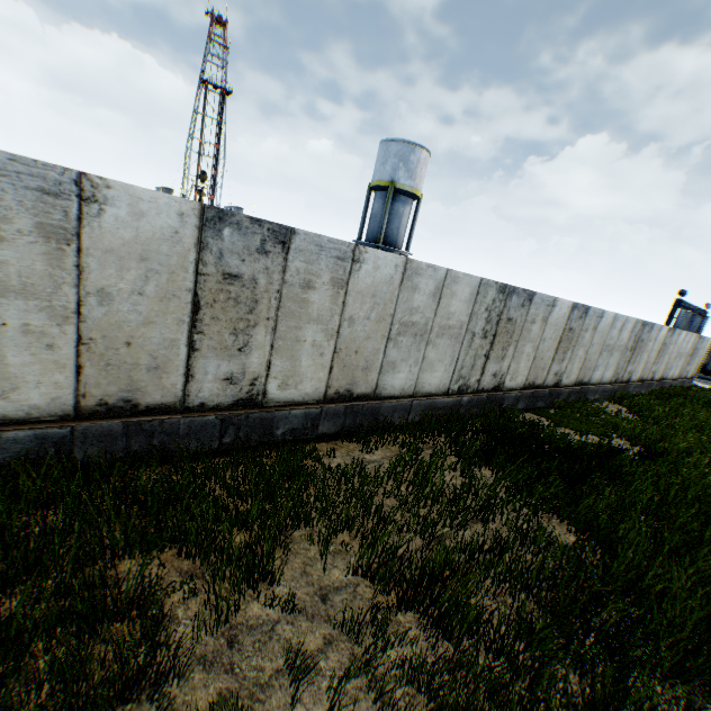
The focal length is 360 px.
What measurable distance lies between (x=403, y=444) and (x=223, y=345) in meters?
4.15

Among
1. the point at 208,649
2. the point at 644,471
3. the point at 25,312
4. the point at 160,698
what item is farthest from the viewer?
the point at 644,471

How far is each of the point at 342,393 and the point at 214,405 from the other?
241 cm

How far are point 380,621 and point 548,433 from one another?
760cm

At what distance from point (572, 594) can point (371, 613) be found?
7.74 ft

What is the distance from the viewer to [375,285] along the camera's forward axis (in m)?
6.59

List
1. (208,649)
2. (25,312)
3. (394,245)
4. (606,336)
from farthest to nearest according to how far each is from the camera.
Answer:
(394,245)
(606,336)
(25,312)
(208,649)

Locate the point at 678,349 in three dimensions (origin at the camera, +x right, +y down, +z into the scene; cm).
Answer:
(1843, -35, 2052)

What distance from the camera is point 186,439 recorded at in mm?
5457

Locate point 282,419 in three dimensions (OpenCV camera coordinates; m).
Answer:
(-1.28, 1.12, 6.35)

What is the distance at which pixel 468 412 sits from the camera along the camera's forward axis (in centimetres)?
980

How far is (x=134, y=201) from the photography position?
4189mm

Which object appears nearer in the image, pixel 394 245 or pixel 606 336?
pixel 606 336

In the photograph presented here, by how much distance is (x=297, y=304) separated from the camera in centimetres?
582

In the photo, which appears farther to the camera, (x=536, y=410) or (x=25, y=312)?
(x=536, y=410)

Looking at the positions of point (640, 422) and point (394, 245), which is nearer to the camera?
point (640, 422)

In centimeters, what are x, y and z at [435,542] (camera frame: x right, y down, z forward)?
(107, 249, 477)

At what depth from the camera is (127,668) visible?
289cm

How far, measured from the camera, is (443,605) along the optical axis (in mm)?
4136

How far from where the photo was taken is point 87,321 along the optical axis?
4.30 metres

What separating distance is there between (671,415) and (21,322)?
19.2 metres

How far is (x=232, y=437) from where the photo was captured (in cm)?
589

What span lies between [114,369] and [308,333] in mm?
2807
